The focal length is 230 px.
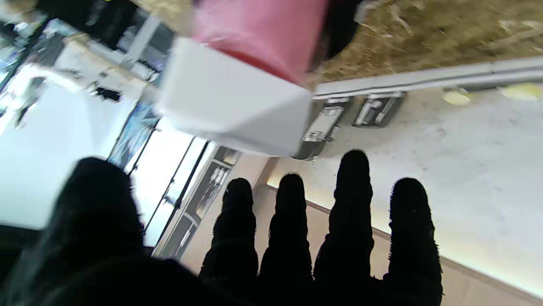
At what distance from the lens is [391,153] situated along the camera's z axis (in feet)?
1.457

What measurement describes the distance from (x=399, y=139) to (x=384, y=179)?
91mm

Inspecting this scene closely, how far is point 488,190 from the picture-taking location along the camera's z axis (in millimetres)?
309

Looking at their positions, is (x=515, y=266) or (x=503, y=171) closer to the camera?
(x=515, y=266)

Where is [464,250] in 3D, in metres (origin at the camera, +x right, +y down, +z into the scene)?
(0.246, 0.122, 0.298)

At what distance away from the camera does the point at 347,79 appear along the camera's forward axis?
2.034 feet

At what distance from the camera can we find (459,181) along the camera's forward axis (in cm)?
33.9

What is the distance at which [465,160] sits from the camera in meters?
0.349

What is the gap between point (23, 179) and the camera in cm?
276.0

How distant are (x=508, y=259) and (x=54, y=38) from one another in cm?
293.2

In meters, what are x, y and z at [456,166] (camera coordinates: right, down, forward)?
(0.278, 0.016, 0.353)

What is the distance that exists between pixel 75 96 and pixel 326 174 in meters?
3.246

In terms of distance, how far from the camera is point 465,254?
11.62 inches

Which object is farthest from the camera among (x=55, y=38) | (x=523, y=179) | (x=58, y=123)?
(x=58, y=123)

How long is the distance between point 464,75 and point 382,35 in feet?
0.565

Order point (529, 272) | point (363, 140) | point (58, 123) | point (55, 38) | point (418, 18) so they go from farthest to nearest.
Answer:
1. point (58, 123)
2. point (55, 38)
3. point (363, 140)
4. point (418, 18)
5. point (529, 272)

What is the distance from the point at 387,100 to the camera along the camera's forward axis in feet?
1.764

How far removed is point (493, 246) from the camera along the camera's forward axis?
0.278 metres

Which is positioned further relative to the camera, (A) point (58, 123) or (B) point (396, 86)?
(A) point (58, 123)

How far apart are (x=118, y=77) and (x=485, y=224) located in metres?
2.512

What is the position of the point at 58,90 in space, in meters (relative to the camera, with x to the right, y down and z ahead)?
(-2.370, -0.724, 2.502)

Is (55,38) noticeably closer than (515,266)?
No

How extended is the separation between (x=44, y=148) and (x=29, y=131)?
0.760ft
